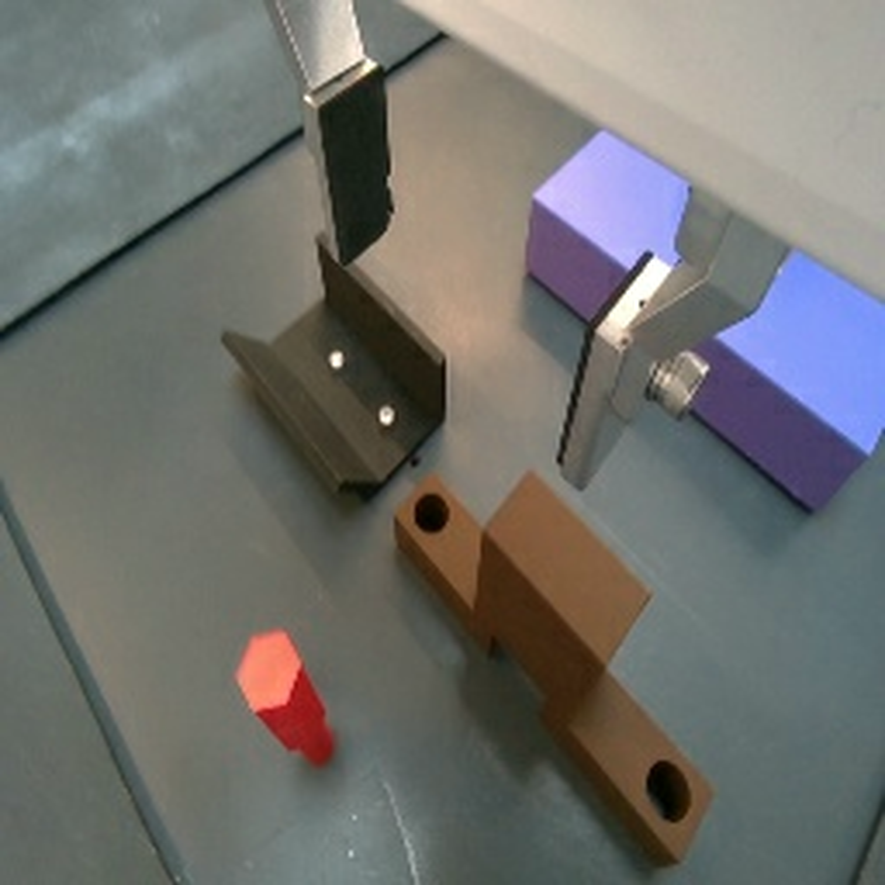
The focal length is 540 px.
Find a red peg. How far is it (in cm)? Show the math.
Location: (288, 696)
Opposite edges: (257, 715), (312, 687)
Apparent span = √((312 − 257)² + (715 − 687)²) = 62 px
Actual span ≈ 2.3 cm
Distance = focal length × actual span ÷ apparent span = 540 × 2.3 ÷ 62 = 20.0 cm
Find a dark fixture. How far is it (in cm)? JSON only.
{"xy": [340, 392], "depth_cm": 36.3}
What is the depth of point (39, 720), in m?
0.26
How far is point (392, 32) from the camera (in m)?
0.53
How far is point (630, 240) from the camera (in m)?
0.35
